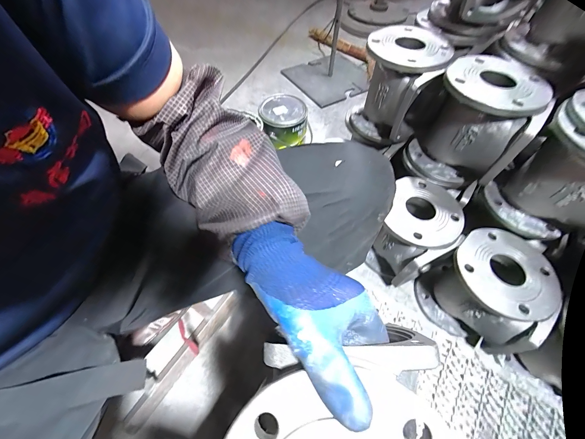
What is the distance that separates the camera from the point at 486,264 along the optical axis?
0.490 m

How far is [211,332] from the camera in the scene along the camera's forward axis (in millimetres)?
591

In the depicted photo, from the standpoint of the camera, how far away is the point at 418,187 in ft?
1.915

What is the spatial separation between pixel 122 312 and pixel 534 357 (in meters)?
0.747

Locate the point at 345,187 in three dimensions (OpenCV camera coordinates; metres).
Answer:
(0.054, -0.033, 0.263)

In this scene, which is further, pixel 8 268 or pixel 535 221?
pixel 535 221

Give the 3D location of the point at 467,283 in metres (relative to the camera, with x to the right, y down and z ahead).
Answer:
(0.321, 0.116, 0.467)

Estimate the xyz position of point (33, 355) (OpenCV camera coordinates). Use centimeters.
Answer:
(-22.6, 11.8, 22.3)

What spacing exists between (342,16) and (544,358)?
5.238 ft

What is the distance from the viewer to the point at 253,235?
20.9 cm

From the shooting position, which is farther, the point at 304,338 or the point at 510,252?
the point at 510,252

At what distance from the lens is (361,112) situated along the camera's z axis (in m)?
0.686

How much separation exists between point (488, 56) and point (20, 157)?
0.691 meters

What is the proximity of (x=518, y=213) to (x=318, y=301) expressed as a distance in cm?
57.0

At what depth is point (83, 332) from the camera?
0.258m

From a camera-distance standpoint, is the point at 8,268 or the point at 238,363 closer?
the point at 8,268

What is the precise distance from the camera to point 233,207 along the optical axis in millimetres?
226

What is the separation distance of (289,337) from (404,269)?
44.3 cm

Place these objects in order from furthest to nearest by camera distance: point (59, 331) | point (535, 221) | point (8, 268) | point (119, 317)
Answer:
point (535, 221), point (119, 317), point (59, 331), point (8, 268)

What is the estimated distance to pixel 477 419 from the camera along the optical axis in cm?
36.5

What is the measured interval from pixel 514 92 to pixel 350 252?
1.424ft

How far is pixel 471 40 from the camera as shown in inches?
21.23

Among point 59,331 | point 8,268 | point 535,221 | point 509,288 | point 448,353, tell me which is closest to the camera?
point 8,268
